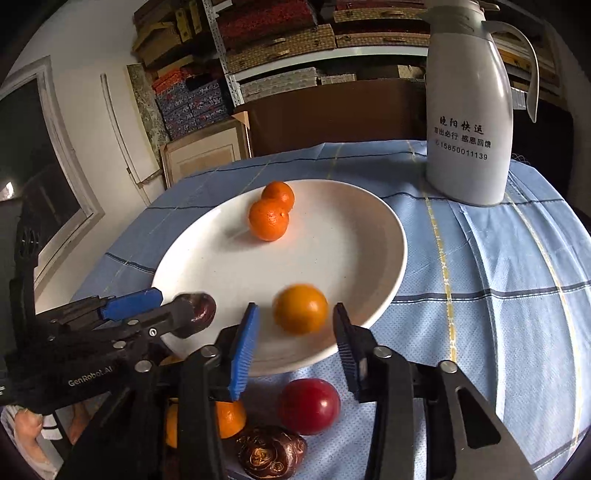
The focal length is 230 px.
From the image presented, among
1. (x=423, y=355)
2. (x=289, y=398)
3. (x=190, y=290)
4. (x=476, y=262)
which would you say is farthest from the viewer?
(x=190, y=290)

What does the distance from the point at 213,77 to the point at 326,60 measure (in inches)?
27.60

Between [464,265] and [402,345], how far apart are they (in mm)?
108

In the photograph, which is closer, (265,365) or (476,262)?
(265,365)

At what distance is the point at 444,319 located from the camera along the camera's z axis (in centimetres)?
14.8

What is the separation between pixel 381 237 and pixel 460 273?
0.09m

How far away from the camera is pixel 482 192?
8.78 inches

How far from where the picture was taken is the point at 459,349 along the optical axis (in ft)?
0.41

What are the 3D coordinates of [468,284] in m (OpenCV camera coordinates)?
(0.155, 0.030, 0.163)

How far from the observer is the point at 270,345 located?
6.36 inches

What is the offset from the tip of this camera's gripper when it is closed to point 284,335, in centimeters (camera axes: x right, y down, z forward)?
(-1.1, 2.8, 3.7)

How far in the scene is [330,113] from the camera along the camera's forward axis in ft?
3.01

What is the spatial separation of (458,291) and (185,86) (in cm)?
158.4

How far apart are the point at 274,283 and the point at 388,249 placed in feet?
0.36

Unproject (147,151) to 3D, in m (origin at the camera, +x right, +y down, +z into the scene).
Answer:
(-0.964, -0.645, 1.128)

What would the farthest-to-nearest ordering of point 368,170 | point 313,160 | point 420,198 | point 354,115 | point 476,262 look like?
point 354,115 → point 313,160 → point 368,170 → point 420,198 → point 476,262

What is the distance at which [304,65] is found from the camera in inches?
33.17

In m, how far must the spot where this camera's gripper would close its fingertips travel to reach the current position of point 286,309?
0.02

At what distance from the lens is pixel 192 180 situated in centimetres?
55.7

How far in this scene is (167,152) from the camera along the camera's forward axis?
1163 mm

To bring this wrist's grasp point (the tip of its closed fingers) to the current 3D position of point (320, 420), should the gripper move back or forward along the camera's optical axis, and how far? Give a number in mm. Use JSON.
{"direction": "back", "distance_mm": 30}

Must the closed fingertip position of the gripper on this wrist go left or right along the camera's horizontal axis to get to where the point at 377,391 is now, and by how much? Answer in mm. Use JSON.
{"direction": "right", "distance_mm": 28}

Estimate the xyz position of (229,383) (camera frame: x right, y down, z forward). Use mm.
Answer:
(-23, 45, 66)

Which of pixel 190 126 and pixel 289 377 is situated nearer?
pixel 289 377

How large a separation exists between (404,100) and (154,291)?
111.4 centimetres

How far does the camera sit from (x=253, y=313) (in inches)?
4.40

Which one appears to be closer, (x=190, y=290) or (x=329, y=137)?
(x=190, y=290)
